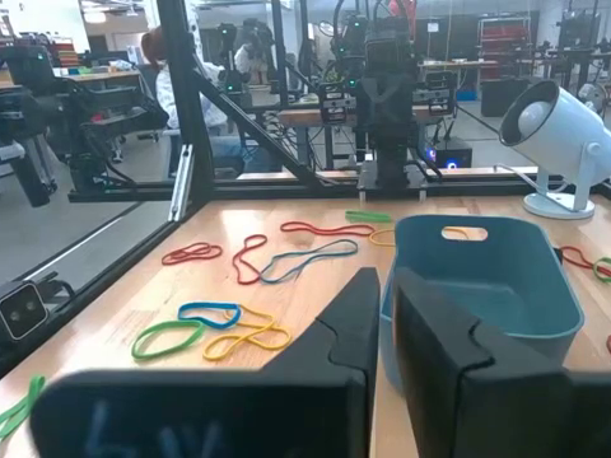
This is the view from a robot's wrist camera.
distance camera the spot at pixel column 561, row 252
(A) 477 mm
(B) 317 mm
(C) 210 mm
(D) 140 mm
(A)
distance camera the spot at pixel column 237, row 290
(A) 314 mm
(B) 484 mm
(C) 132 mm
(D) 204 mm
(B)
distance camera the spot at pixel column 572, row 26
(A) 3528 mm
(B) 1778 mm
(A)
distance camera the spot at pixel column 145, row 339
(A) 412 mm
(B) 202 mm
(A)
